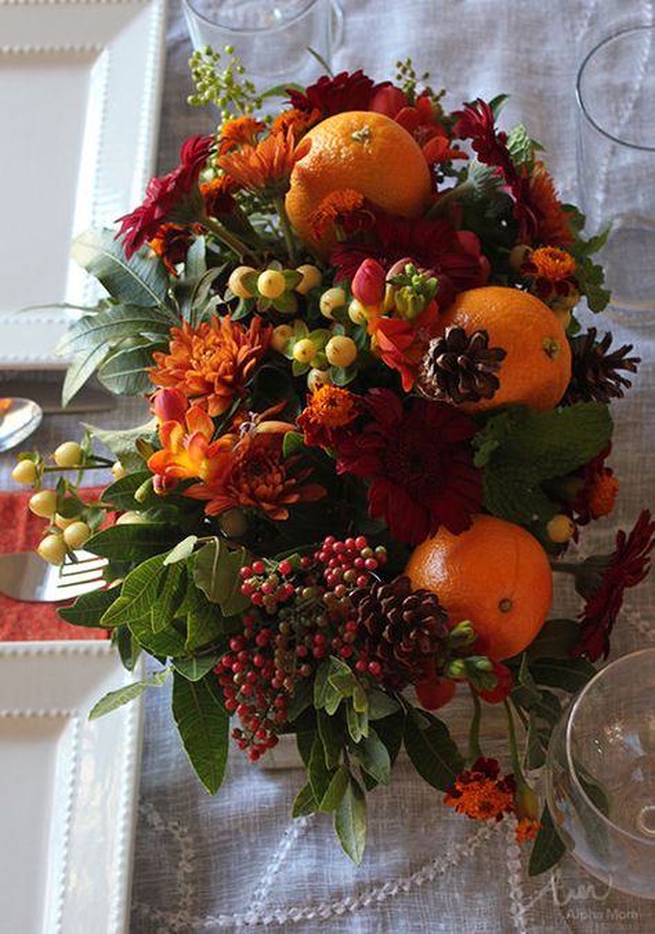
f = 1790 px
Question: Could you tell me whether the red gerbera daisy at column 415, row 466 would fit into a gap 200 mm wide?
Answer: Yes.

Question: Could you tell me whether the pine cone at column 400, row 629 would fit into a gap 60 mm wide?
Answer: Yes.

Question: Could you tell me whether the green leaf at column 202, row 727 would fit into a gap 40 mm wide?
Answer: Yes.

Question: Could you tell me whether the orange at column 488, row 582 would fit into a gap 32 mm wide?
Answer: No.

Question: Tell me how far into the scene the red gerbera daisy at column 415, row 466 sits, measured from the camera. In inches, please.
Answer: Looks like 33.2 in.

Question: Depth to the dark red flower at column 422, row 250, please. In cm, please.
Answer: It's about 89.7 cm away.

